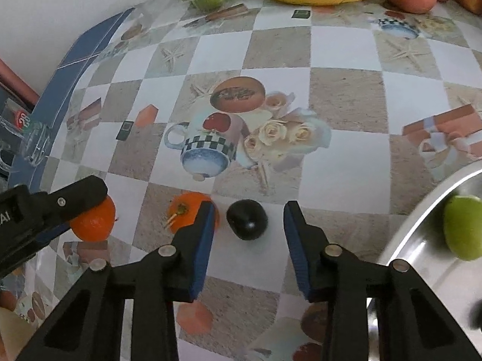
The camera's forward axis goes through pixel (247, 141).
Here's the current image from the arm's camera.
Where in 3D space is the dark plum, relative to the camera? Use the camera axes x right, y up, z backward and give the answer in inches. Answer: 0.0, -1.8, -5.5
